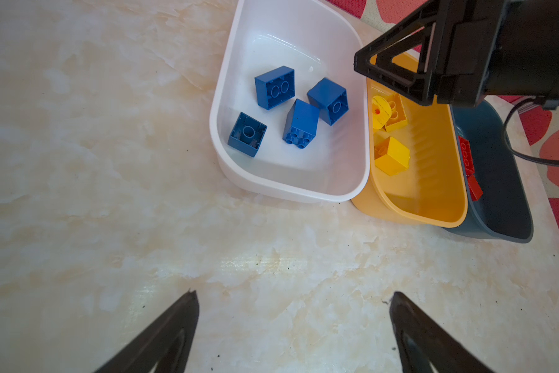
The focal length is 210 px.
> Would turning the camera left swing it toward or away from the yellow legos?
Away from.
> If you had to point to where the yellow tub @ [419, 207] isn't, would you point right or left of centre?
Left.
